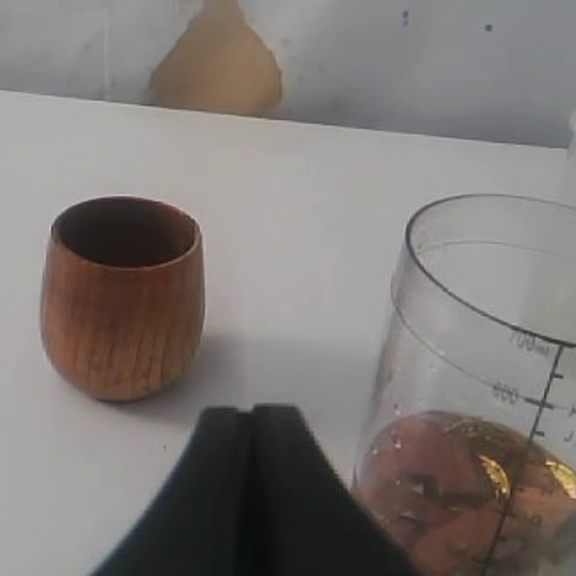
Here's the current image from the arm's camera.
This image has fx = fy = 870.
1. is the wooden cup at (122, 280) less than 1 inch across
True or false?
false
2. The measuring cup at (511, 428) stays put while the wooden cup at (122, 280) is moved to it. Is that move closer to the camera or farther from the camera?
closer
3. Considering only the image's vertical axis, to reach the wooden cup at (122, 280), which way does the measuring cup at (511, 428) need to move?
up
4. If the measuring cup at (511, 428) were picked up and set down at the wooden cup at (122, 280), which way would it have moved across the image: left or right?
left
